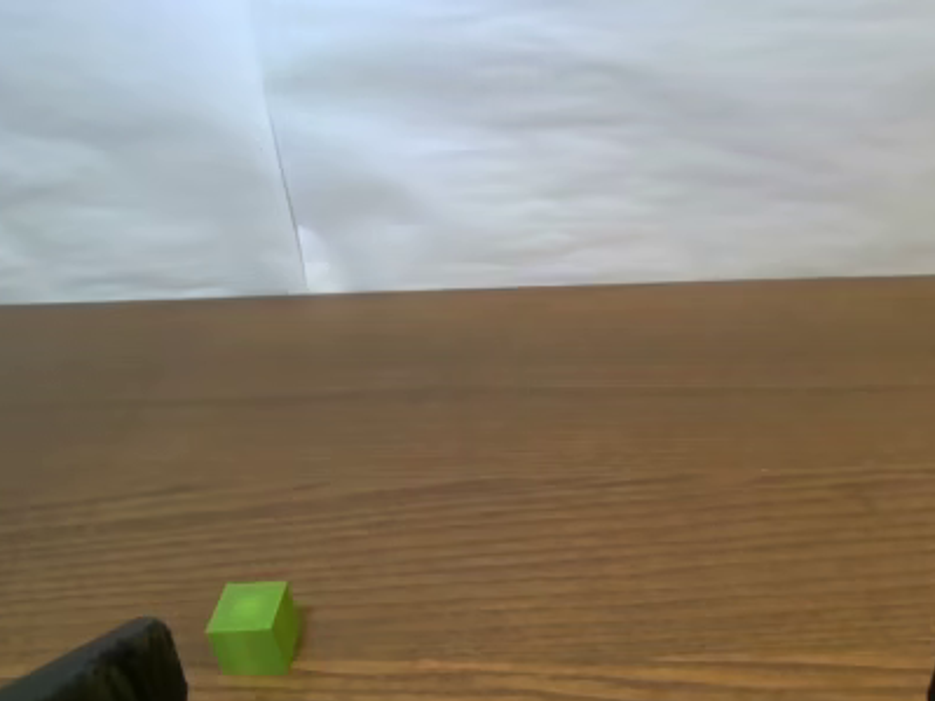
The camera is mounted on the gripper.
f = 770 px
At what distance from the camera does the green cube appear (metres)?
0.309
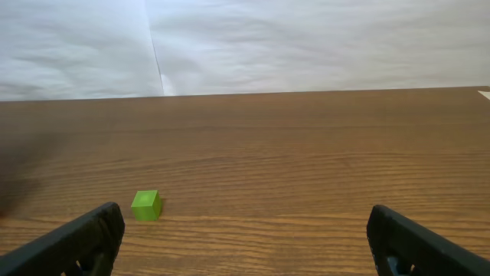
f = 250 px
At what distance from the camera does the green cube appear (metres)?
0.309
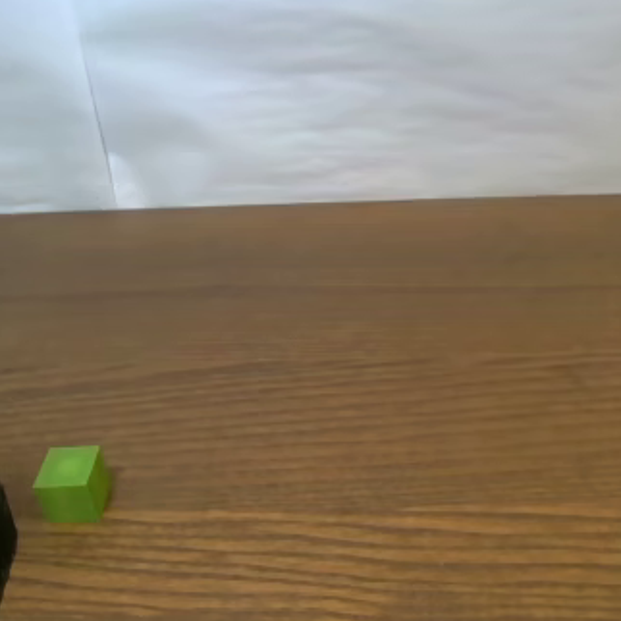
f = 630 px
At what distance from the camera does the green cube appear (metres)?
0.309
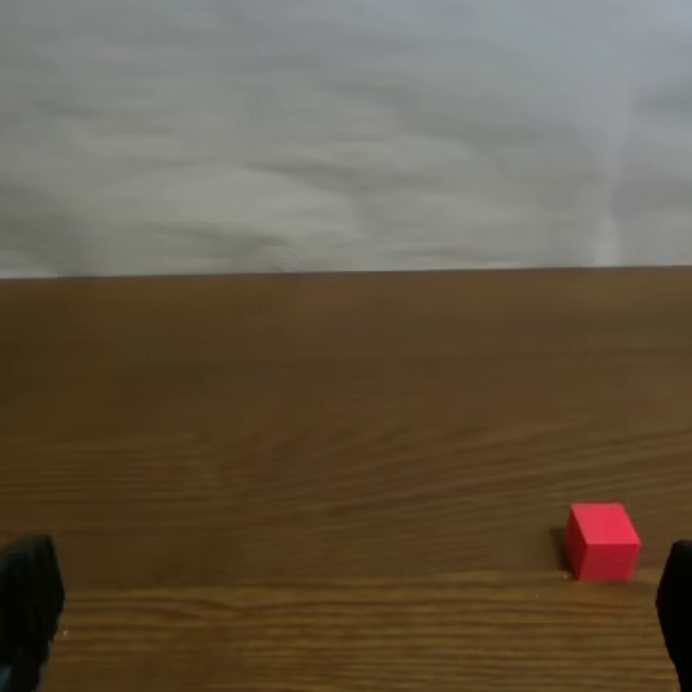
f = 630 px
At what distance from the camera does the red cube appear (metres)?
0.298
